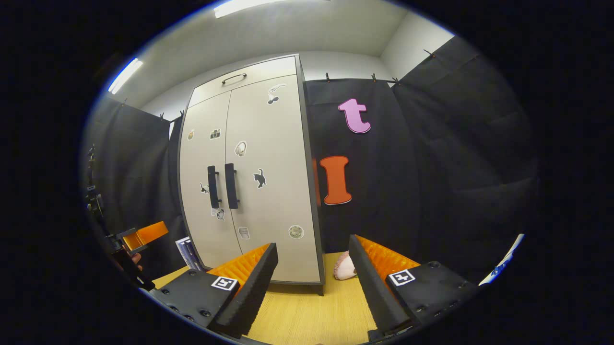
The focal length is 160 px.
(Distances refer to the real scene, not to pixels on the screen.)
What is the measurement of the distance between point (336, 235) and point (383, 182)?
478 mm

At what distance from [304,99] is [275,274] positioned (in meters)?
0.658

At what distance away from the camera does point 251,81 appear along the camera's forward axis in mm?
443

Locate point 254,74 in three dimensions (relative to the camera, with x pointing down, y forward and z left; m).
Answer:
(-0.453, 0.446, 0.206)

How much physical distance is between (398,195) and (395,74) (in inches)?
48.27

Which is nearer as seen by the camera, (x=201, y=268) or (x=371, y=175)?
(x=201, y=268)

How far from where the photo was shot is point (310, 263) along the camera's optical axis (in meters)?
0.403

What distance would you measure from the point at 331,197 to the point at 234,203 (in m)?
0.613

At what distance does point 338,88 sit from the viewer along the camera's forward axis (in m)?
0.920

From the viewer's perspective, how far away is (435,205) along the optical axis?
67.9 centimetres

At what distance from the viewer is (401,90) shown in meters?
0.847

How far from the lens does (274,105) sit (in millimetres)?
424

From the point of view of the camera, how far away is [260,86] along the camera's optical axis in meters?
0.434

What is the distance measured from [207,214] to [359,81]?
52.07 inches

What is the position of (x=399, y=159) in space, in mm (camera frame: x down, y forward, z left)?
(-123, 857, -592)

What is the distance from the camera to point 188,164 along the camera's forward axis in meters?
0.459

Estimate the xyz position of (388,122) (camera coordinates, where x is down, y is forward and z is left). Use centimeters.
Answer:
(-41.3, 87.5, -55.1)

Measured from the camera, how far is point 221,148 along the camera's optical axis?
0.438 m

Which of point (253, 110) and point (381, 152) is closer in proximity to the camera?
point (253, 110)

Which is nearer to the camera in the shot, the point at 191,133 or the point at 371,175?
the point at 191,133

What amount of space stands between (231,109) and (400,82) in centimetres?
123.4
